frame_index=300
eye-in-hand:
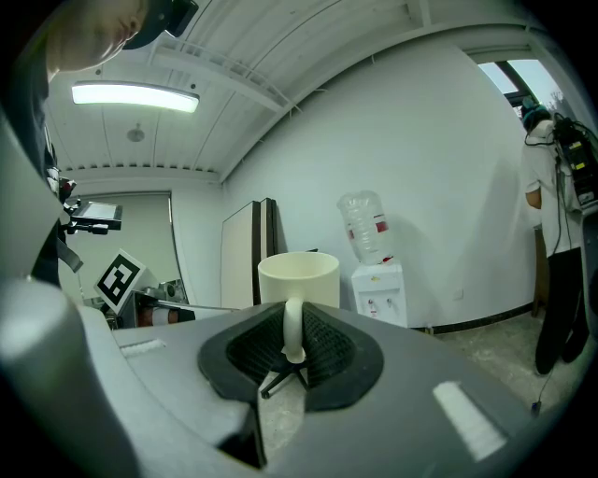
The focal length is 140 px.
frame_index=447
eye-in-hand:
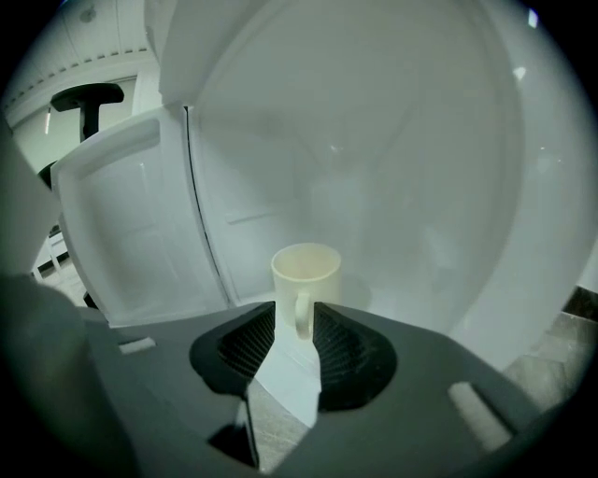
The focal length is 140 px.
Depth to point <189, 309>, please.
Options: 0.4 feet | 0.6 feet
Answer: 0.6 feet
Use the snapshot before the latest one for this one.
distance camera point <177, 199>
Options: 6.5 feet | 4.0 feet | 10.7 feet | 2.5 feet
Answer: 6.5 feet
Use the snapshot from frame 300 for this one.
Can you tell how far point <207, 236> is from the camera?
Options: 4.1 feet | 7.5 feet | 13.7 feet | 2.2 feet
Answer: 7.5 feet
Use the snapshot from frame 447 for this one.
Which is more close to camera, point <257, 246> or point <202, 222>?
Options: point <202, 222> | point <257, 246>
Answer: point <202, 222>
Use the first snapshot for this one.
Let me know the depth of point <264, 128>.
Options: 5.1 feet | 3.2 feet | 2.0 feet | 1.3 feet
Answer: 5.1 feet
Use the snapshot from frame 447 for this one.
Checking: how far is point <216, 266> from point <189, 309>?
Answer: 0.3 feet
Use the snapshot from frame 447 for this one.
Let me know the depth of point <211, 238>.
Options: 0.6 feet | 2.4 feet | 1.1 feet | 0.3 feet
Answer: 0.6 feet
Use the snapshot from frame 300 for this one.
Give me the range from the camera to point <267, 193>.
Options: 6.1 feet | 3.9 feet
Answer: 6.1 feet
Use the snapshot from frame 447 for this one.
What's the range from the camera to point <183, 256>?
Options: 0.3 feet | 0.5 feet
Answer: 0.5 feet
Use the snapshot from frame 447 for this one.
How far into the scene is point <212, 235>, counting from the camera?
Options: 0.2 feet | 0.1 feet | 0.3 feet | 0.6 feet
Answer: 0.6 feet
